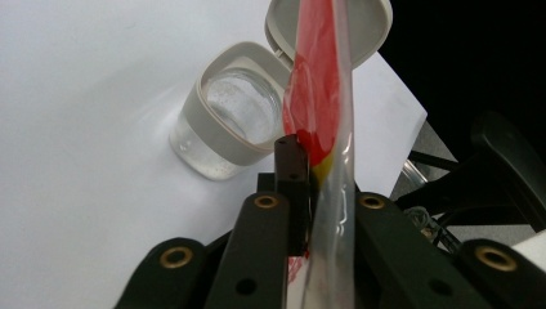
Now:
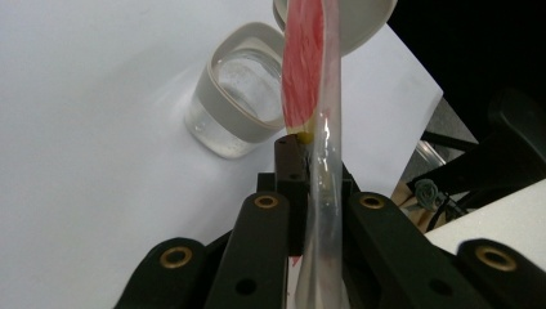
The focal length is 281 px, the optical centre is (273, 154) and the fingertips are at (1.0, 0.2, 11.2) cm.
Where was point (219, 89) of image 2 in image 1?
[207, 108]
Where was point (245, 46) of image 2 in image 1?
[236, 66]
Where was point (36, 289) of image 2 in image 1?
out of view
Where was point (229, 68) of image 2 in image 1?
[218, 87]
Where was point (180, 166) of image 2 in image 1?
[163, 188]
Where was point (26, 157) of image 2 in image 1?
out of view
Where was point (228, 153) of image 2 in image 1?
[215, 175]
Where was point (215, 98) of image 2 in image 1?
[203, 117]
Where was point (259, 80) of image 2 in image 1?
[248, 99]
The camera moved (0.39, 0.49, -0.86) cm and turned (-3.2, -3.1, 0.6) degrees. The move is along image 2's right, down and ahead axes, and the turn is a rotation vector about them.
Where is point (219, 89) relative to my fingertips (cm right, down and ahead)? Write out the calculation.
In image 1: (207, 108)
Lens distortion: small
Without the rotation = (207, 108) rotated by (3.2, 3.1, -0.6) degrees = (222, 93)
Disparity in y = 93 − 89 = 4 px, too small to triangulate
Depth by eye ≈ 18.1 cm
Right of the camera = (x − centre x) × depth ÷ focal length = (219 − 273) × 18.1 ÷ 281 = -3.5 cm
Down from the camera = (y − centre y) × depth ÷ focal length = (89 − 154) × 18.1 ÷ 281 = -4.2 cm
Offset = (right, down, depth) − fingertips = (-3.5, -4.2, 18.1) − (1.0, 0.2, 11.2) = (-4.5, -4.4, 6.9) cm
Between the fingers? no
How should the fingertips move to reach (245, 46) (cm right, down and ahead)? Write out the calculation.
In image 1: (236, 66)
Lens distortion: small
Without the rotation = (236, 66) rotated by (3.2, 3.1, -0.6) degrees = (250, 49)
Disparity in x = 250 − 245 = 5 px, too small to triangulate
Depth by eye ≈ 21.7 cm
Right of the camera = (x − centre x) × depth ÷ focal length = (245 − 273) × 21.7 ÷ 281 = -2.2 cm
Down from the camera = (y − centre y) × depth ÷ focal length = (46 − 154) × 21.7 ÷ 281 = -8.3 cm
Offset = (right, down, depth) − fingertips = (-2.2, -8.3, 21.7) − (1.0, 0.2, 11.2) = (-3.2, -8.5, 10.5) cm
Between the fingers? no
